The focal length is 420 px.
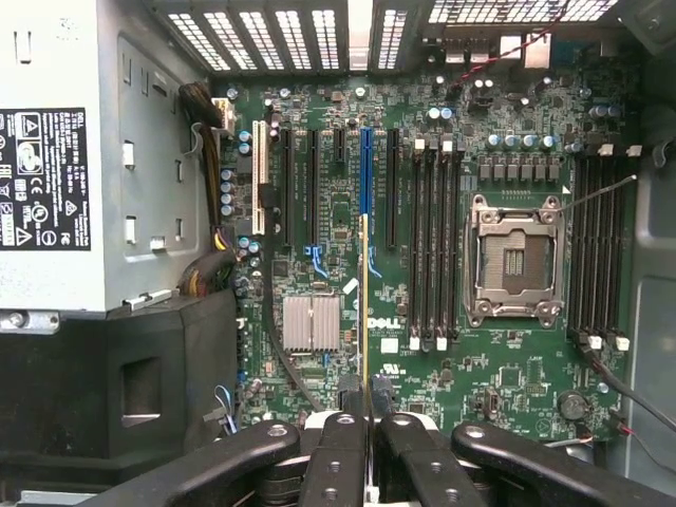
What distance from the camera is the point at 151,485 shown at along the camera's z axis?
0.260 feet

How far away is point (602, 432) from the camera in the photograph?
332mm

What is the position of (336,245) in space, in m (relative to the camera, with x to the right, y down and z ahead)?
(0.000, -0.010, 0.333)

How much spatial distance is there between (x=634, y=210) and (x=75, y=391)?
0.39 m

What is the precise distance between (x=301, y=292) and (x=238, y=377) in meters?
0.09

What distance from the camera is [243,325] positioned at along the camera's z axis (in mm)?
337

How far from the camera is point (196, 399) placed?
237mm

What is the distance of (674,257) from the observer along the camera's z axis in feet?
0.94

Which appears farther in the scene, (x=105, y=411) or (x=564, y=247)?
(x=564, y=247)

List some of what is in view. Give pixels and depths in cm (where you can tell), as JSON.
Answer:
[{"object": "ram", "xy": [367, 306]}, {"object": "empty processor socket", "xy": [514, 259], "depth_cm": 32.4}]

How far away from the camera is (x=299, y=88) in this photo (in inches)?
12.83

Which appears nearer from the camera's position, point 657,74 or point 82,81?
point 82,81

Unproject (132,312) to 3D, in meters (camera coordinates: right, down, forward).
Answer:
(-0.104, 0.027, 0.211)

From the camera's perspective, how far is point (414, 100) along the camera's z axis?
323 mm

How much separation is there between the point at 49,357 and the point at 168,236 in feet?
0.32

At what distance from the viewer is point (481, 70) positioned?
12.39 inches

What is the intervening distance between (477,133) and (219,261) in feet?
0.71

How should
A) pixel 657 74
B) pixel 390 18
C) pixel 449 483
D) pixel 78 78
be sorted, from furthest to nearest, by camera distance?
pixel 657 74, pixel 390 18, pixel 78 78, pixel 449 483
